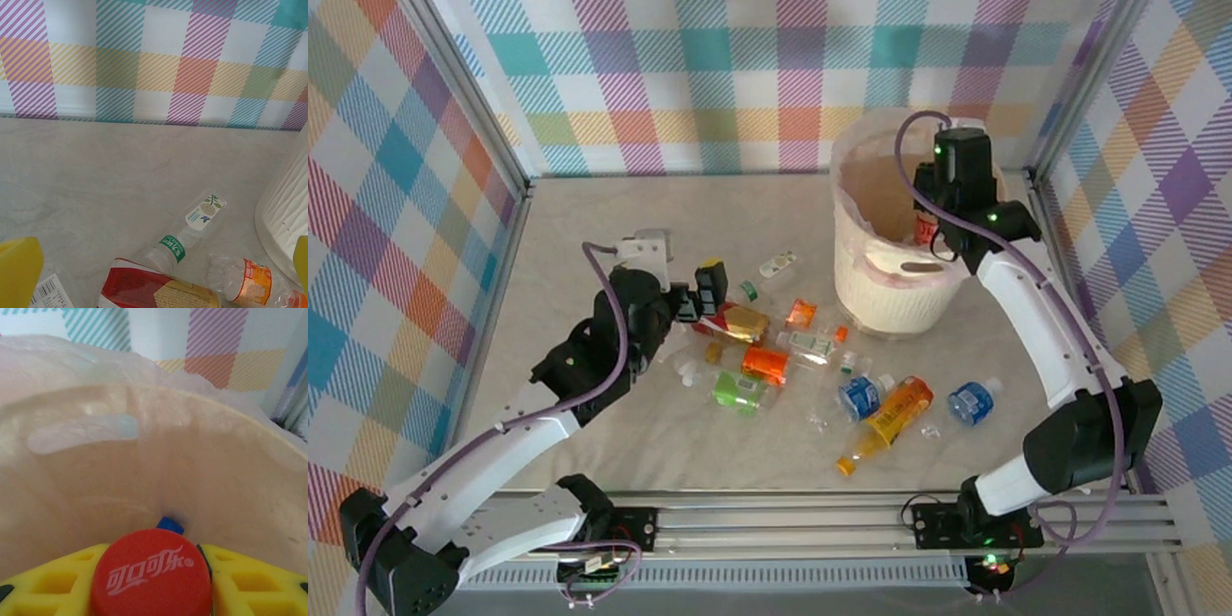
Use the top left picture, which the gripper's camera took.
Q: Depth estimate for the red-and-gold bottle located at x=150, y=289, please. Use millimetres. Roughly is fine. Digits only.
A: 288
Q: In gripper terms, how much left/right and up/down until the tool tip points at the red-and-gold bottle located at x=150, y=289? Use millimetres. Roughly is fine. Digits only. Positive means right and up.
A: -18, -193
